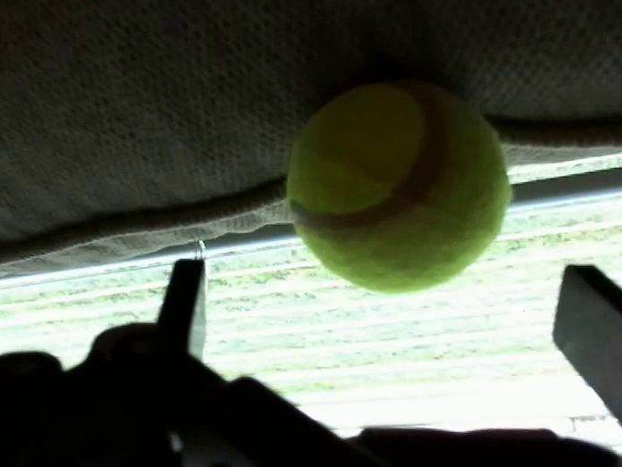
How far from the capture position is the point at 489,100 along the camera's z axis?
192mm

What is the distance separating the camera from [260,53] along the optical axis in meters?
0.180

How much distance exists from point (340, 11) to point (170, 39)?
0.048 m

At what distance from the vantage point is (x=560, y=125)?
0.198 metres

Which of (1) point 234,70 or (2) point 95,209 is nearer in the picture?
(1) point 234,70

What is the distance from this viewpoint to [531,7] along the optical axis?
0.526 ft

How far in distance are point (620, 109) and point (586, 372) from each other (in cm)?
7.7

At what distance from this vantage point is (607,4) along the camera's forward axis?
0.514 ft

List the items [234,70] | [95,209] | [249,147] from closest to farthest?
[234,70] < [249,147] < [95,209]

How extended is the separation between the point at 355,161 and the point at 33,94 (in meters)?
0.106

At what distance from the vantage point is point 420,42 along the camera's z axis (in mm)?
174

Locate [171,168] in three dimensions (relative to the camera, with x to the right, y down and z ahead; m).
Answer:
(-0.047, -0.022, 0.218)

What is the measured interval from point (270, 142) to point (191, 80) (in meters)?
0.034

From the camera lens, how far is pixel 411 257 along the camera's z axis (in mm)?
174

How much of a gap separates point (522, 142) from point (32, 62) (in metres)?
0.151

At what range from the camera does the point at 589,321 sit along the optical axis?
0.151m

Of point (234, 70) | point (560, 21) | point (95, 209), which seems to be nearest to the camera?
point (560, 21)

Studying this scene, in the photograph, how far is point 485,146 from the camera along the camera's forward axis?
6.89 inches

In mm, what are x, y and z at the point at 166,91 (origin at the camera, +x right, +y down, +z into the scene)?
(-43, -43, 192)

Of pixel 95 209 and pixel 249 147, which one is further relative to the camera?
pixel 95 209

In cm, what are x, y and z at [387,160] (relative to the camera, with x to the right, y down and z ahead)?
(1.9, -1.9, 16.8)

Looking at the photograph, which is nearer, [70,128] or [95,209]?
[70,128]

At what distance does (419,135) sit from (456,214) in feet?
0.073
